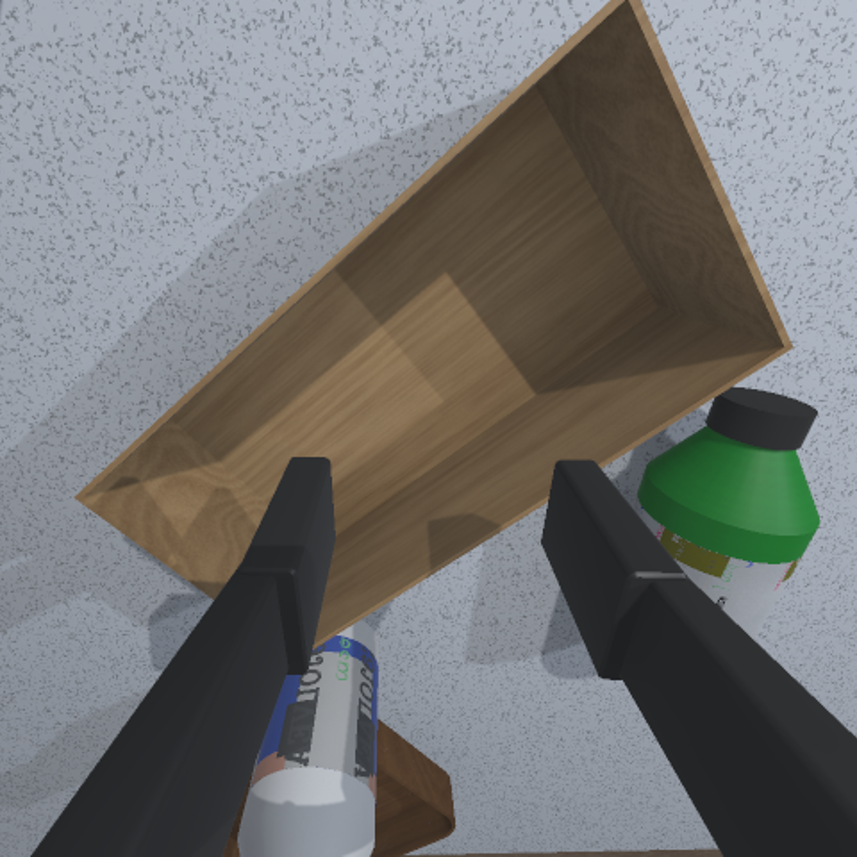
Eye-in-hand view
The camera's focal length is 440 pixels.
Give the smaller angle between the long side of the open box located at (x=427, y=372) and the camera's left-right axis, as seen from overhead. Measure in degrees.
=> Around 38°.
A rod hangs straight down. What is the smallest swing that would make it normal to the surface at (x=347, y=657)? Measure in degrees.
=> Around 90°.
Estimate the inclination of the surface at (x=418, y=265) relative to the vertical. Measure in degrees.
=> Around 90°.
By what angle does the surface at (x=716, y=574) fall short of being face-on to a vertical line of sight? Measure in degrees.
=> Around 28°.
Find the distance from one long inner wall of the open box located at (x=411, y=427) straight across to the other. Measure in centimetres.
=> Around 9 cm.
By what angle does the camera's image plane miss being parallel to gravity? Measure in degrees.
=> Around 65°.
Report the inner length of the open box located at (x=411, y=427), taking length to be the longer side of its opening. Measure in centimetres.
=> Around 19 cm.
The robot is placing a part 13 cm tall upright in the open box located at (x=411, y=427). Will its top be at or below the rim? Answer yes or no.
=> No.
